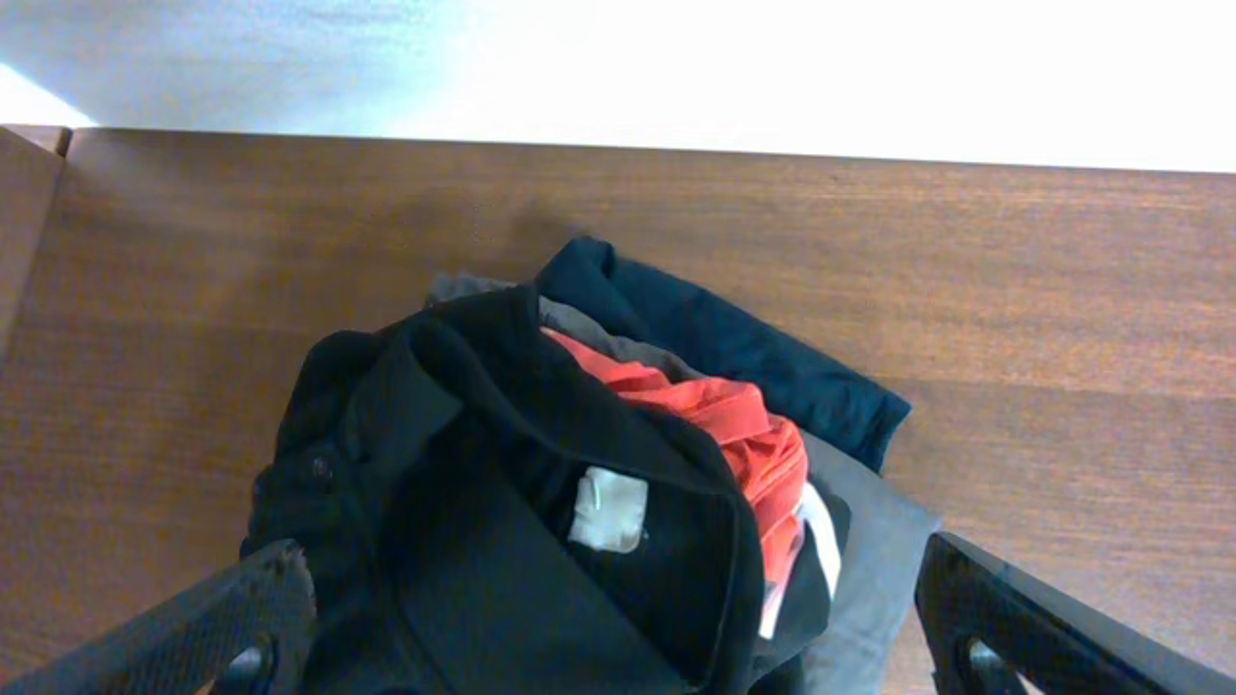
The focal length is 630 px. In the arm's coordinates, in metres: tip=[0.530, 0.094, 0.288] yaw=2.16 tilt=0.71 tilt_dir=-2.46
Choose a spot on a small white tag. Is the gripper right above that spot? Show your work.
Small white tag: pixel (611, 499)
Going straight down, the gripper lands at: (645, 533)
Gap right in the image ≈ -0.012 m
Gap up in the image ≈ 0.012 m
Image right, in the arm's axes = (cos(yaw), sin(yaw)) = (cos(2.16), sin(2.16)) = (-0.556, 0.831)
Image up, in the arm's axes = (-sin(yaw), cos(yaw)) = (-0.831, -0.556)
Move = gap right × image right + gap up × image up = -0.012 × (-0.556, 0.831) + 0.012 × (-0.831, -0.556) = (-0.003, -0.017) m
Goal = tip + move = (0.530, 0.094) + (-0.003, -0.017) = (0.527, 0.077) m
Distance to move = √((-0.003)² + (-0.017)²) = 0.017 m
Lined up (within 0.02 m)? 0.017 < 0.02, so yes
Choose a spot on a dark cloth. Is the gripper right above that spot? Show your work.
Dark cloth: pixel (649, 307)
Going straight down, the gripper lands at: (645, 533)
Gap right in the image ≈ -0.003 m
Gap up in the image ≈ 0.129 m
Image right, in the arm's axes = (cos(yaw), sin(yaw)) = (cos(2.16), sin(2.16)) = (-0.556, 0.831)
Image up, in the arm's axes = (-sin(yaw), cos(yaw)) = (-0.831, -0.556)
Move = gap right × image right + gap up × image up = -0.003 × (-0.556, 0.831) + 0.129 × (-0.831, -0.556) = (-0.106, -0.074) m
Goal = tip + move = (0.530, 0.094) + (-0.106, -0.074) = (0.424, 0.020) m
Distance to move = √((-0.106)² + (-0.074)²) = 0.129 m
Lined up (within 0.02 m)? 0.129 ≥ 0.02, so no
